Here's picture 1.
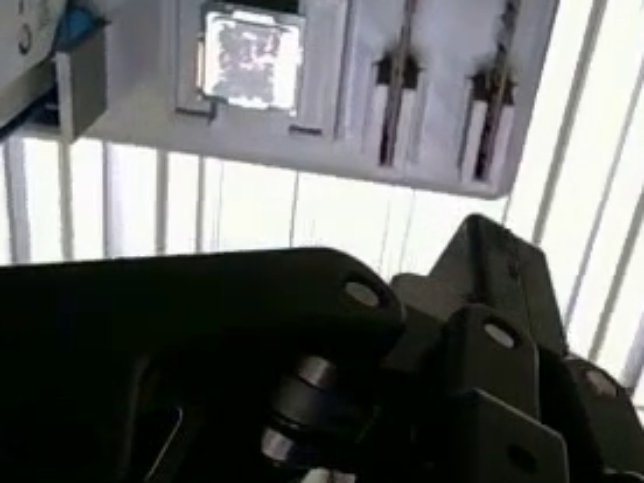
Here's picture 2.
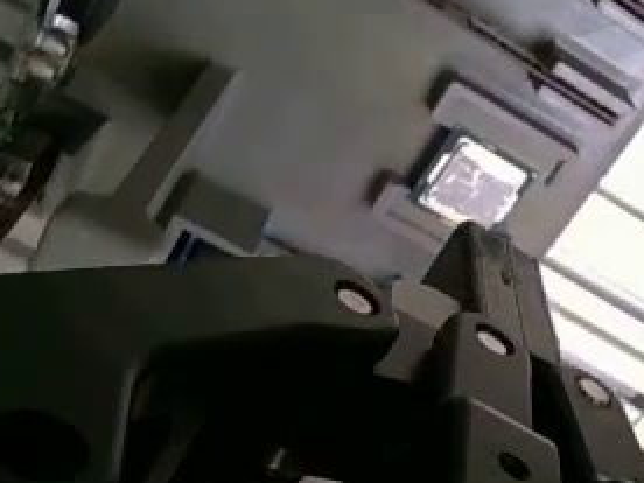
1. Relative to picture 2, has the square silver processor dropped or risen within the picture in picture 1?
risen
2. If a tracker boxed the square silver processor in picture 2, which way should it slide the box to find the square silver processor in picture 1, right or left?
left
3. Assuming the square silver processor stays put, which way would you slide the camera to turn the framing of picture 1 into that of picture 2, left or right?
left
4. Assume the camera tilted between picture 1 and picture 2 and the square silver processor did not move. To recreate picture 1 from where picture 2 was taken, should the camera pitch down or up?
down
